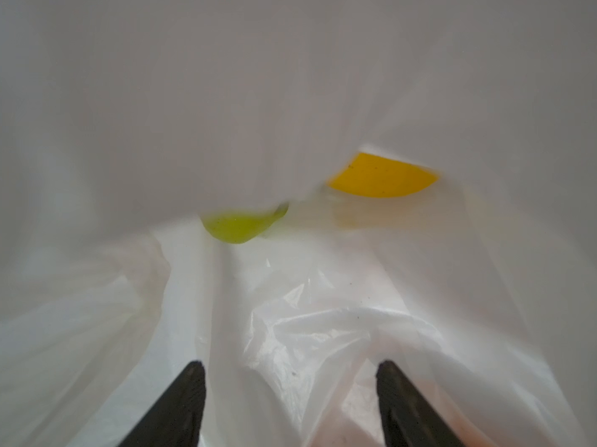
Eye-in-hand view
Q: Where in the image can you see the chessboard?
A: no chessboard in this image
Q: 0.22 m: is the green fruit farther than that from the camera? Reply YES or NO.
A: NO
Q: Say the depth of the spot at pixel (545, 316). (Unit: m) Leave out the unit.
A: 0.156
